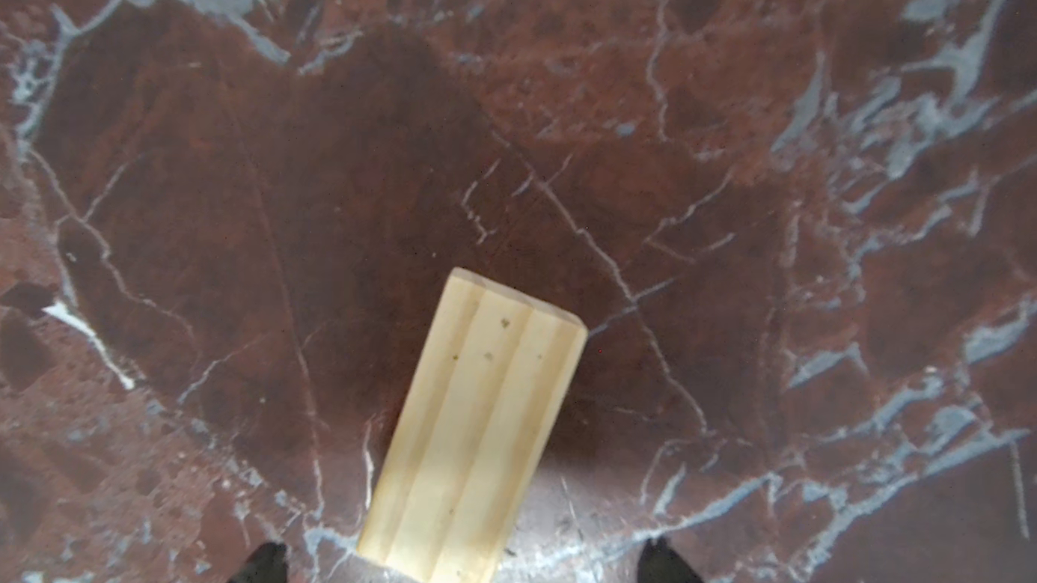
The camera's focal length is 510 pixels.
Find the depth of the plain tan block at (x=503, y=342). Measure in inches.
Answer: It's about 3.9 inches away.
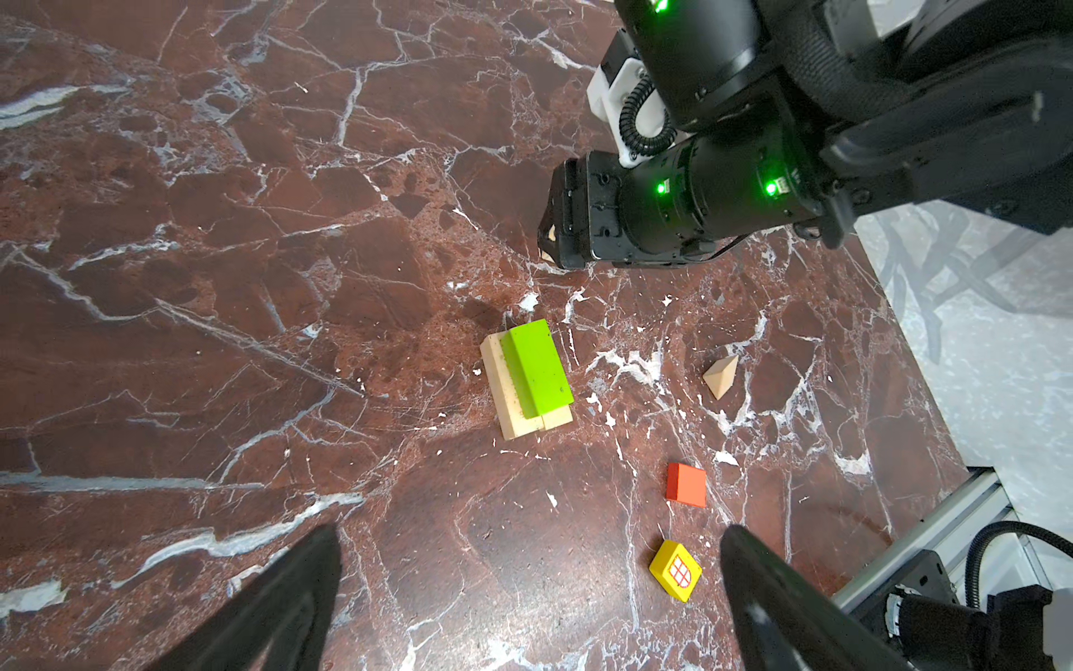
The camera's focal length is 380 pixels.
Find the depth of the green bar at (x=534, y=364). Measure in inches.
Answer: It's about 10.5 inches away.
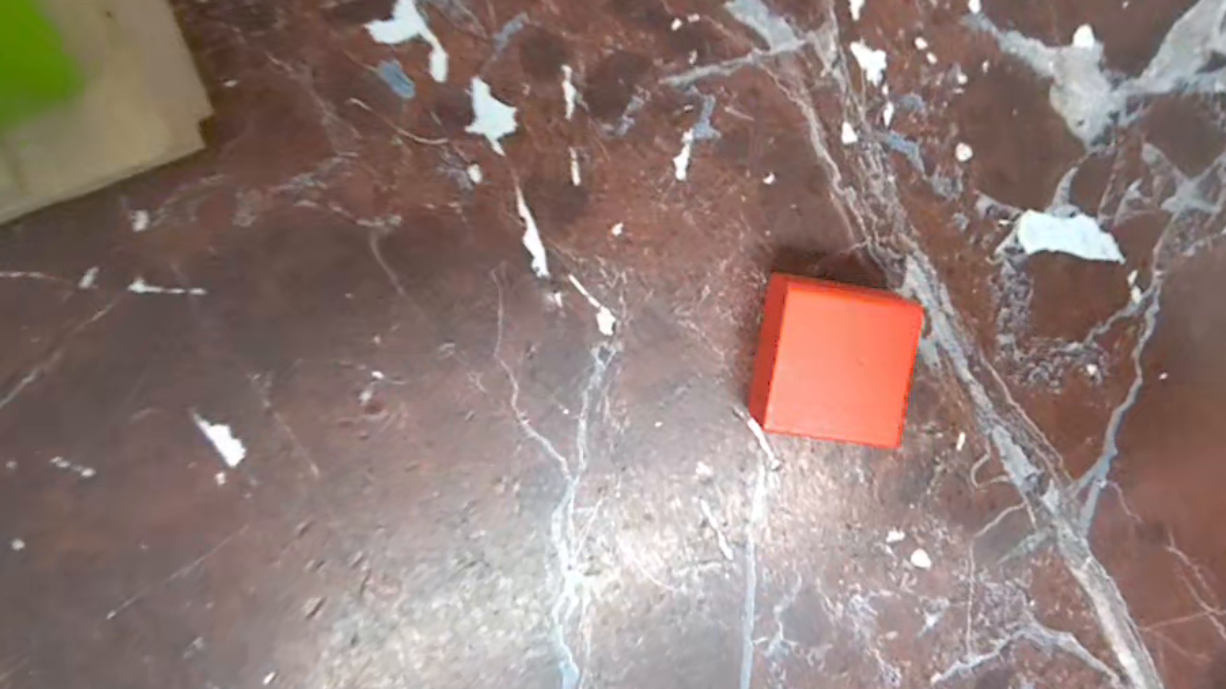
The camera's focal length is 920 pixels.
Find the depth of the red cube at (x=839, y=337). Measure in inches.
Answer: It's about 7.5 inches away.
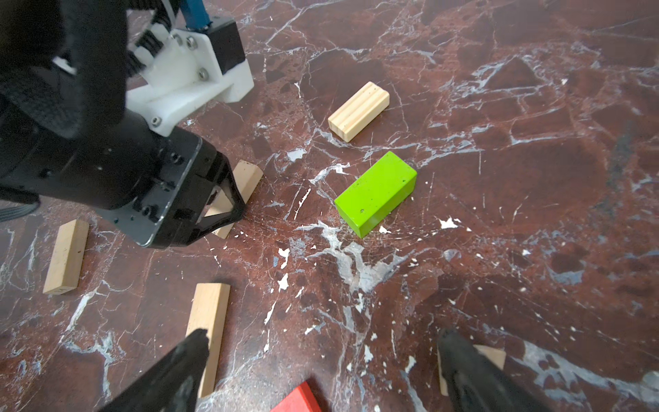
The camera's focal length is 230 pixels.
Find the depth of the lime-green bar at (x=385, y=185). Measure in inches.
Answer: It's about 7.1 inches away.
